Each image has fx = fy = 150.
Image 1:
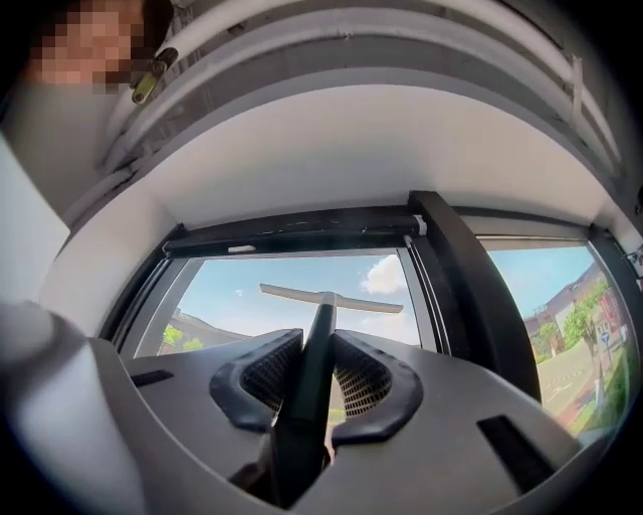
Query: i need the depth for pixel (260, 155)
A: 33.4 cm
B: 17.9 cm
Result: A: 33.4 cm
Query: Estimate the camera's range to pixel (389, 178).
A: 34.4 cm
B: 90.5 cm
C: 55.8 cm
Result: A: 34.4 cm
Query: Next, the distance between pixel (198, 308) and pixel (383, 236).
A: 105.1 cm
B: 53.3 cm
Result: B: 53.3 cm
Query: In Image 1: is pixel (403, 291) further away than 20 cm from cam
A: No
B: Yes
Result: B: Yes
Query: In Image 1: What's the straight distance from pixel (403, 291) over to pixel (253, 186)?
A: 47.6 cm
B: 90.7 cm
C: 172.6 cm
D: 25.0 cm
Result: A: 47.6 cm
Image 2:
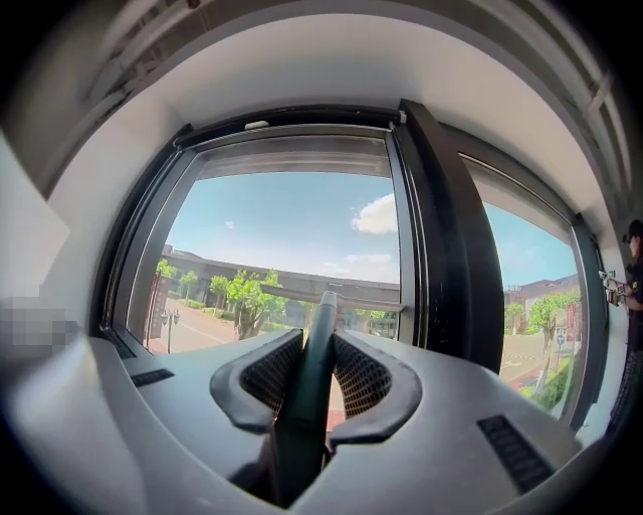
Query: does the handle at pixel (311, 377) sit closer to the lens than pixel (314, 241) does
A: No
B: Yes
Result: B: Yes
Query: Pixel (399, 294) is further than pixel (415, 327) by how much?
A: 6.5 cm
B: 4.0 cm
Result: A: 6.5 cm
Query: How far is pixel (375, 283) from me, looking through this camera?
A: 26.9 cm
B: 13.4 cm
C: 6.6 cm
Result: A: 26.9 cm
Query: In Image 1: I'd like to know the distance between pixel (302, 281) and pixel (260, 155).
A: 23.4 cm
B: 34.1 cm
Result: B: 34.1 cm
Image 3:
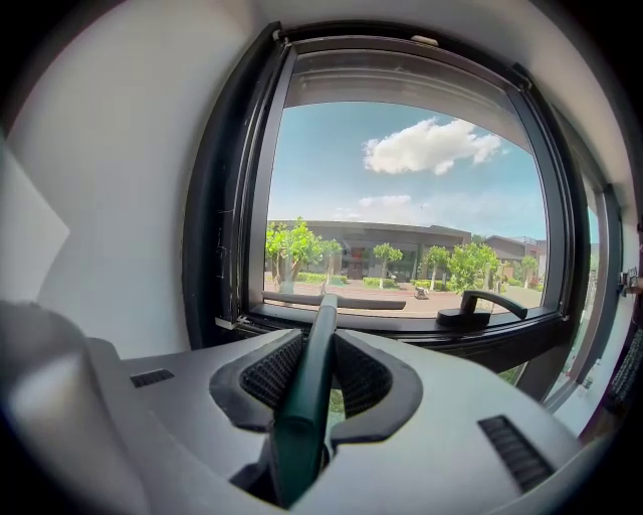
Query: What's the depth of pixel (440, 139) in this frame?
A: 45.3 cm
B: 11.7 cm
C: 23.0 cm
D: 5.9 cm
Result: C: 23.0 cm
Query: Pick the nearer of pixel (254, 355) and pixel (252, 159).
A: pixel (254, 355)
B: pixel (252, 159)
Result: A: pixel (254, 355)
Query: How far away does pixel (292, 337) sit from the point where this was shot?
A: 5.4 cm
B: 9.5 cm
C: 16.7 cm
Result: B: 9.5 cm
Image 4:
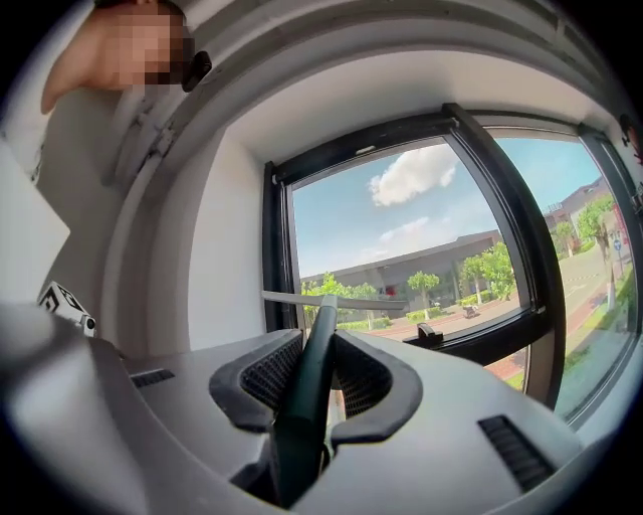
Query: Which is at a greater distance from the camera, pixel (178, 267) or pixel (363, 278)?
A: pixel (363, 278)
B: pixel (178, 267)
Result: A: pixel (363, 278)
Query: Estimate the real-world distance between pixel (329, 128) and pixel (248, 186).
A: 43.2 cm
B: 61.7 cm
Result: A: 43.2 cm
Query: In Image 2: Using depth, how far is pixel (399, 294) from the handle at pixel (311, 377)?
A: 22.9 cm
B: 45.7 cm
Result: A: 22.9 cm
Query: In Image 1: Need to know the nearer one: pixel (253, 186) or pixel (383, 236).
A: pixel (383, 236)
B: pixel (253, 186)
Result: A: pixel (383, 236)
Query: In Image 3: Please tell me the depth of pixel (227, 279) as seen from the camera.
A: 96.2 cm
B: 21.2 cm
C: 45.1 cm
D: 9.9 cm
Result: B: 21.2 cm
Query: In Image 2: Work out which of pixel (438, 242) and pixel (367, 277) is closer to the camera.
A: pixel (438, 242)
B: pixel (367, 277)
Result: A: pixel (438, 242)
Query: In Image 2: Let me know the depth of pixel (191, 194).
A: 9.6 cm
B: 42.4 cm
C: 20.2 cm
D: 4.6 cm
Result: B: 42.4 cm
